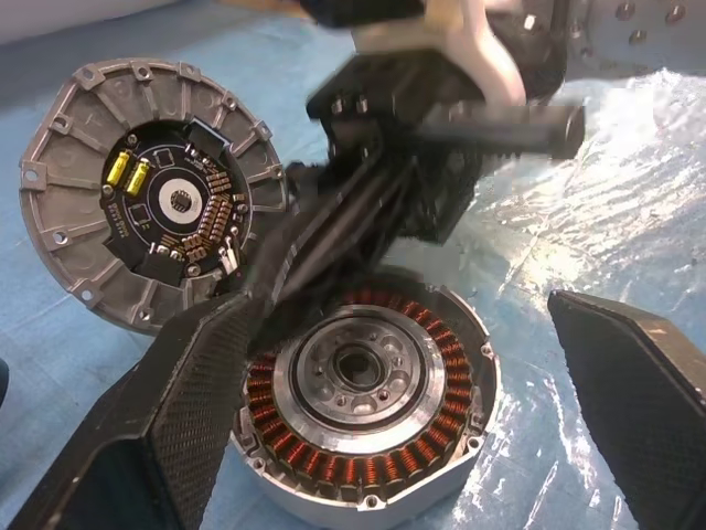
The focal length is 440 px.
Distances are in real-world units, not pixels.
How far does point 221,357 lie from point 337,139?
85 mm

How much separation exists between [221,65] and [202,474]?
445 millimetres

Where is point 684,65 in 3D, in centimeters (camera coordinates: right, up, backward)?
(12.2, 7.5, -15.5)

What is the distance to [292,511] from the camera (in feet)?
0.447

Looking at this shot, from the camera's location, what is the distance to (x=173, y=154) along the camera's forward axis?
0.481 ft

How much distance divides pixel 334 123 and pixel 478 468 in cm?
12.8

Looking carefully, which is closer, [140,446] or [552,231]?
[140,446]

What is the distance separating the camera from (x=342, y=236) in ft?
0.384

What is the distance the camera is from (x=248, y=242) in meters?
0.166

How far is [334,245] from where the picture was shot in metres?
0.116

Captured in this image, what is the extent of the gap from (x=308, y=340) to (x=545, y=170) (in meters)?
0.209

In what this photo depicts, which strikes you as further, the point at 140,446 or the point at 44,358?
the point at 44,358

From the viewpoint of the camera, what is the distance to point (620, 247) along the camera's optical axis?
0.765 ft

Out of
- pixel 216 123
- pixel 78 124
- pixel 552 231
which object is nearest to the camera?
pixel 78 124

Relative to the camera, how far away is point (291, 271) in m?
0.112

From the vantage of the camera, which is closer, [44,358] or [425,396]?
[425,396]

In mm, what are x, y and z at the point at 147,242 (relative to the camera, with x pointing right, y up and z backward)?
(-66, 9, -140)

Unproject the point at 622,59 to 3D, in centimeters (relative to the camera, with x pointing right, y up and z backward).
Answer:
(10.3, 8.1, -16.1)

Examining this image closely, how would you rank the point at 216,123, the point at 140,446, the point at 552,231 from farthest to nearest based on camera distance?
1. the point at 552,231
2. the point at 216,123
3. the point at 140,446

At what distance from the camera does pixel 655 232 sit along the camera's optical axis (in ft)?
0.791

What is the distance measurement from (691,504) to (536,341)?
5.34 inches

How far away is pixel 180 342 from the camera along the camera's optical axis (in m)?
0.074

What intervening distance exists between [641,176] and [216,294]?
27.8 cm
